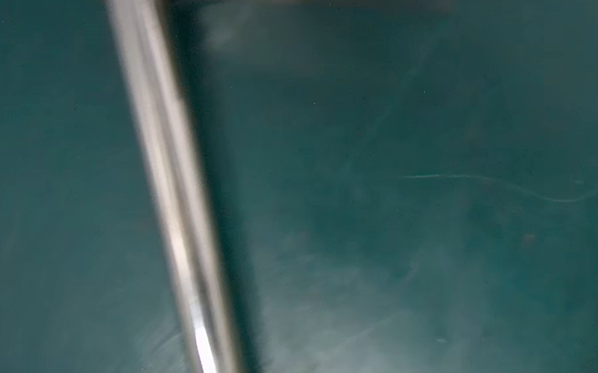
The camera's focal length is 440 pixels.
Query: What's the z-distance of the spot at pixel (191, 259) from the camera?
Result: Somewhere near 17.8 centimeters.
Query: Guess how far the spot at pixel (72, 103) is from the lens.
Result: Its depth is about 20.6 centimeters.
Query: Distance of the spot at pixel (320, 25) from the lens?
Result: Approximately 19.8 centimeters.
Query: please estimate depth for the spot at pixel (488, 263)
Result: 19.2 centimeters or so.
